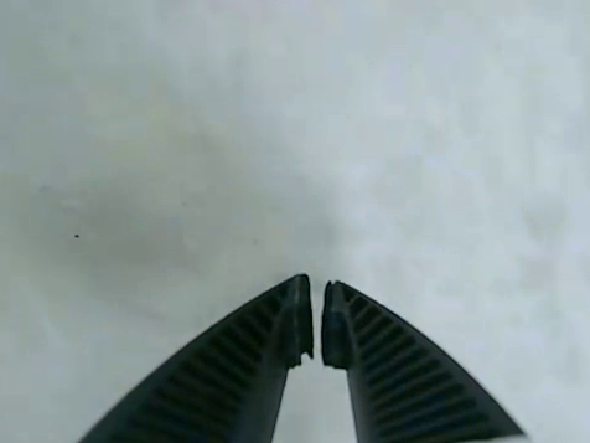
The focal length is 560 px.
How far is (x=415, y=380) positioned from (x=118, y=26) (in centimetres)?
8.5

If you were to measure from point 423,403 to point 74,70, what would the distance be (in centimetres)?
9.1

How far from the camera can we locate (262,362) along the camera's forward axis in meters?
0.102

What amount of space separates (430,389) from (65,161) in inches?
3.54

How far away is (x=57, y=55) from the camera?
4.48 inches

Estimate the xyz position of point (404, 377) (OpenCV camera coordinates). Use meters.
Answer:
(0.019, 0.027, 0.095)

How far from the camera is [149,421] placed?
0.292ft

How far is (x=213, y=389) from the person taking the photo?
0.313 feet

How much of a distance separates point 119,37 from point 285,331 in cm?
6.6

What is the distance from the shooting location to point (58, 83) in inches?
4.60

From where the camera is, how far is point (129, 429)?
0.087 metres

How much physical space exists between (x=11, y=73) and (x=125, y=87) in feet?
0.073

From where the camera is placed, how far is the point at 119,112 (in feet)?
0.390

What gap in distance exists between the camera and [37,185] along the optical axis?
13.0cm

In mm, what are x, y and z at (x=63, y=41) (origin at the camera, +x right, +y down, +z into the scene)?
(-45, -35, 112)

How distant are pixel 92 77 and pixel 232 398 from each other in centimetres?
6.9

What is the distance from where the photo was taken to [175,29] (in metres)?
0.109

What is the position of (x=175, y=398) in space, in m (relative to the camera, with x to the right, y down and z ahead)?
(-0.019, 0.029, 0.093)
